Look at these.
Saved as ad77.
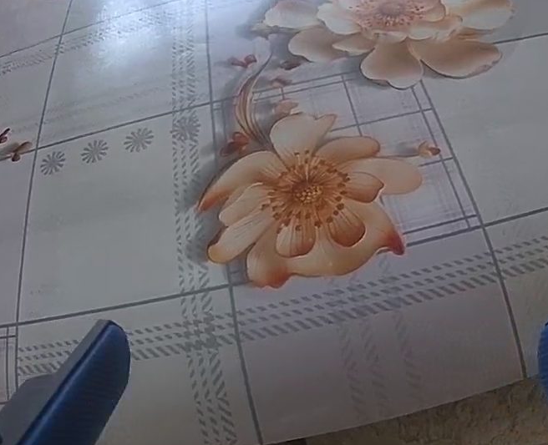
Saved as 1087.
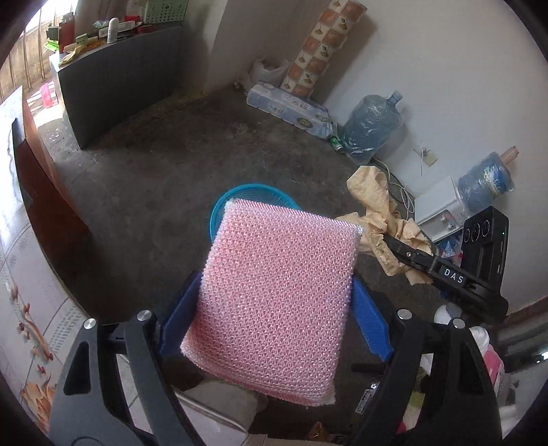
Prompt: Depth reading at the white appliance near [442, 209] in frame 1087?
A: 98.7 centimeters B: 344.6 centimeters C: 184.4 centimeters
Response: A

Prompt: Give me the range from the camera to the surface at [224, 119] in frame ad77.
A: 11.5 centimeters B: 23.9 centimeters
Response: B

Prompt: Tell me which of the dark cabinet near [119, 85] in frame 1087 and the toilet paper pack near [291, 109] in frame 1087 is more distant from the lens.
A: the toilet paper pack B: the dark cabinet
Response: A

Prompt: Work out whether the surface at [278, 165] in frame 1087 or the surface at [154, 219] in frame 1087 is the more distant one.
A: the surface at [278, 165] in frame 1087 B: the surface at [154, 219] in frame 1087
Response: A

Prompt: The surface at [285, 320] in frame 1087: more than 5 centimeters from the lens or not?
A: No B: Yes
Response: B

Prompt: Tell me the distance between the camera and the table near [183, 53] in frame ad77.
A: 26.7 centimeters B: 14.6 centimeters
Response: A

